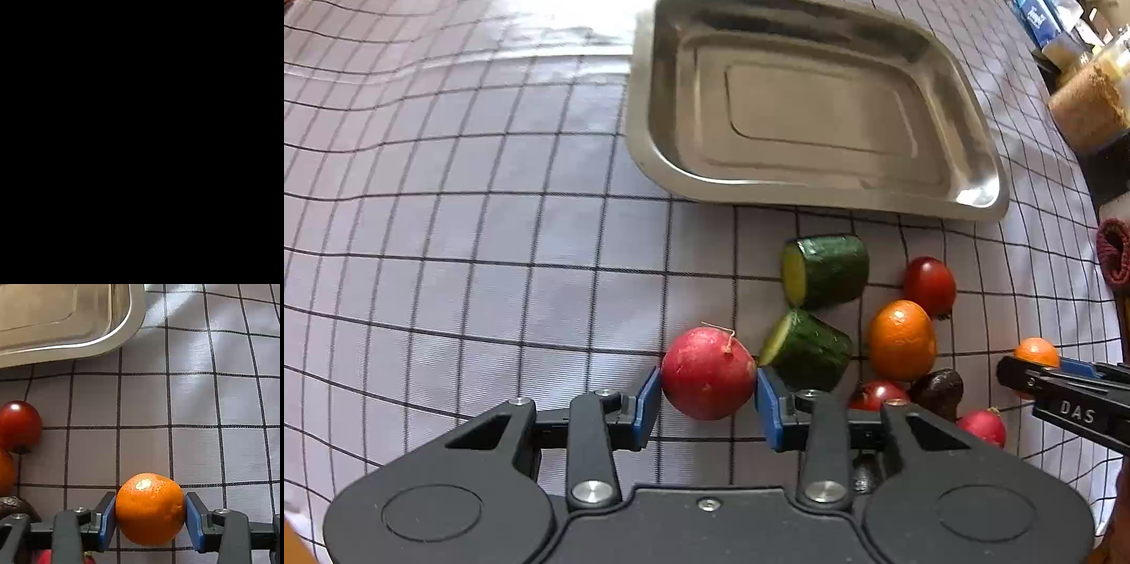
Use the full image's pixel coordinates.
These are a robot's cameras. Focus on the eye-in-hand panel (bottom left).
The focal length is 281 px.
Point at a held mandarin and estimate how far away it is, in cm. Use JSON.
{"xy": [150, 508], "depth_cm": 12.2}
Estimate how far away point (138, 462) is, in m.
0.188
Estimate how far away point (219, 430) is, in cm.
19.6
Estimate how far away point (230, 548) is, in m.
0.071
